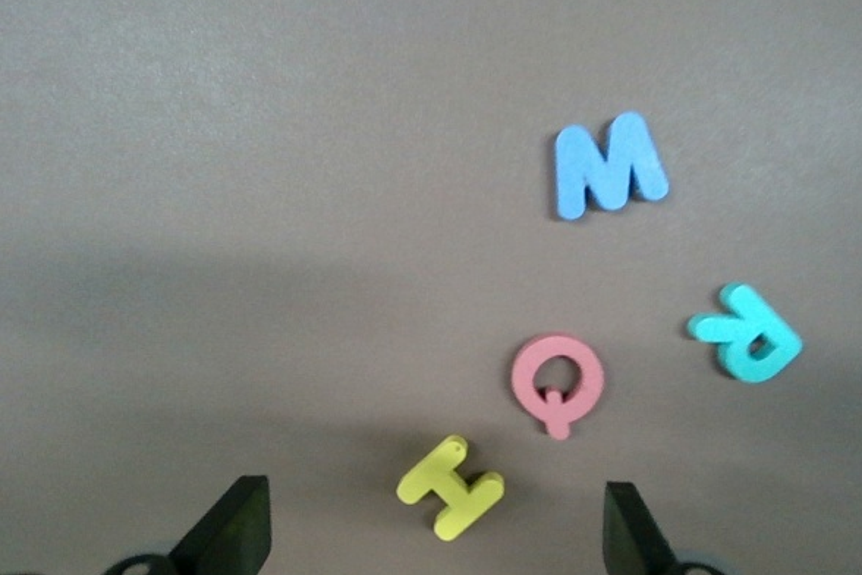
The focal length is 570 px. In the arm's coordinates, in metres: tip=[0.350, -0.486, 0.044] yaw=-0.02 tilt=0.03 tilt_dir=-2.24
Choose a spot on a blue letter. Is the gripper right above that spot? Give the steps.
Blue letter: pixel (609, 167)
Where the gripper would land: (447, 449)
Gap right in the image ≈ 0.058 m
Gap up in the image ≈ 0.100 m
Image right, in the arm's axes = (cos(yaw), sin(yaw)) = (cos(-0.02), sin(-0.02)) = (1.000, -0.020)
Image up, in the arm's axes = (-sin(yaw), cos(yaw)) = (0.020, 1.000)
Move = gap right × image right + gap up × image up = 0.058 × (1.000, -0.020) + 0.100 × (0.020, 1.000) = (0.060, 0.099) m
Target = tip + move = (0.350, -0.486) + (0.060, 0.099) = (0.410, -0.387) m
Distance to move = √(0.060² + 0.099²) = 0.116 m
Lined up (within 0.02 m)? 0.116 ≥ 0.02, so no
